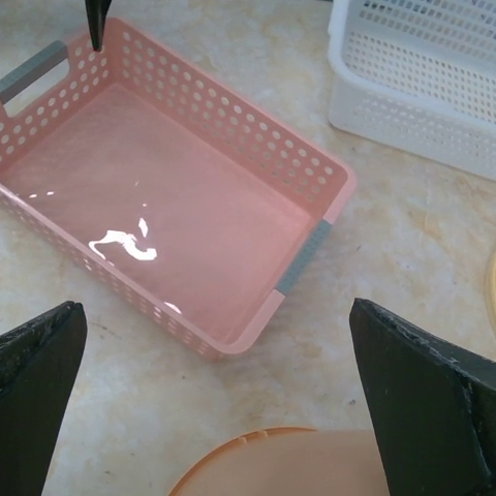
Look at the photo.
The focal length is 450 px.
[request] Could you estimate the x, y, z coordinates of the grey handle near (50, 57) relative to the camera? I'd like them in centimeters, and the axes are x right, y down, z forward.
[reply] -15.8, -17.1, 39.2
